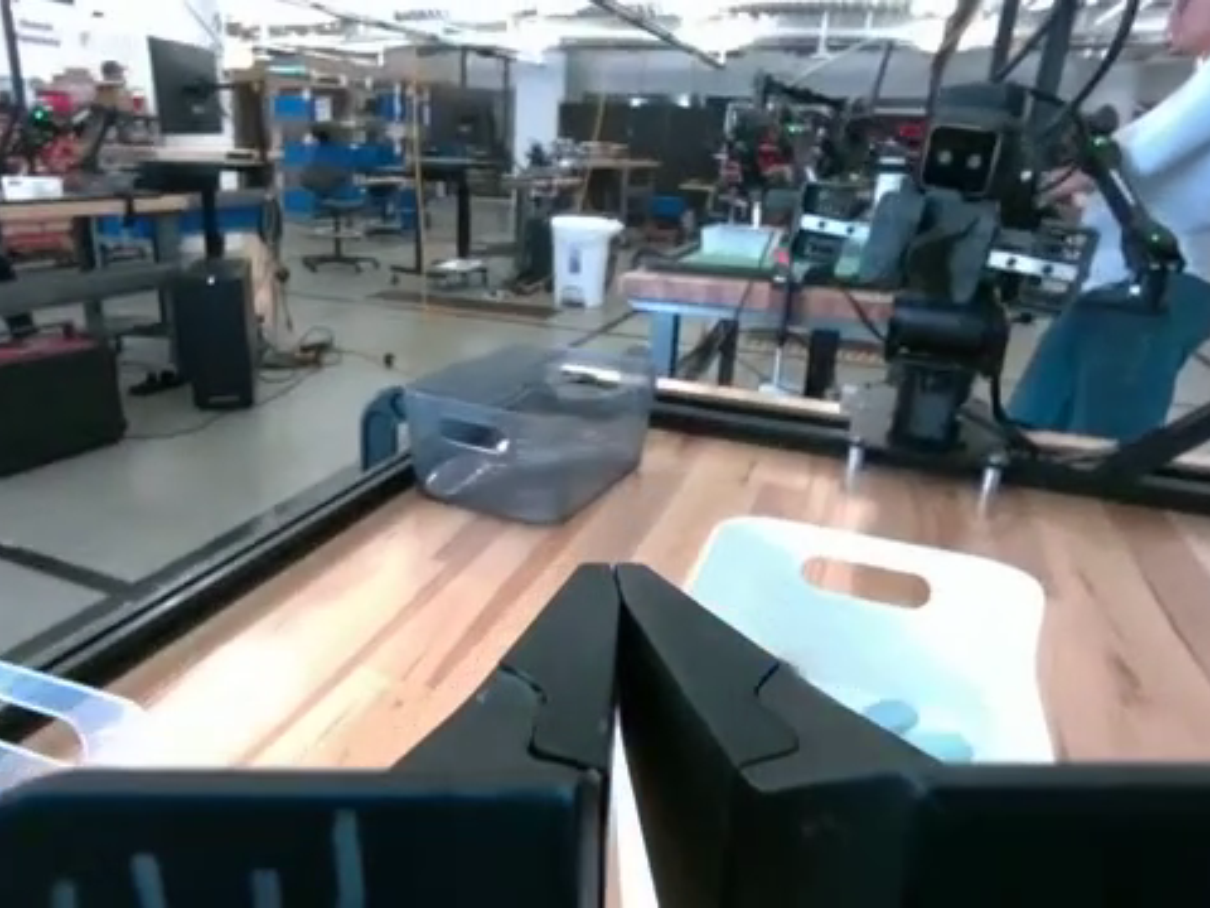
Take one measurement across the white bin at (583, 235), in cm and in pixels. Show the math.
Actual size ≈ 53.6 cm
Opposite edges: (586, 218), (586, 306)
Size in pixels = 306 − 218 = 88 px
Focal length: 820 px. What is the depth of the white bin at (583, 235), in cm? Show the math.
Depth = focal length × actual size ÷ size in pixels = 820 × 53.6 ÷ 88 = 499.5 cm
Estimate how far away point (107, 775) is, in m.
0.035
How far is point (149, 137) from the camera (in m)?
3.793
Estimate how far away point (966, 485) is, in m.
0.672
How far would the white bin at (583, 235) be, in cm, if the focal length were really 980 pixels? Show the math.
Depth = focal length × actual size ÷ size in pixels = 980 × 53.6 ÷ 88 = 596.9 cm
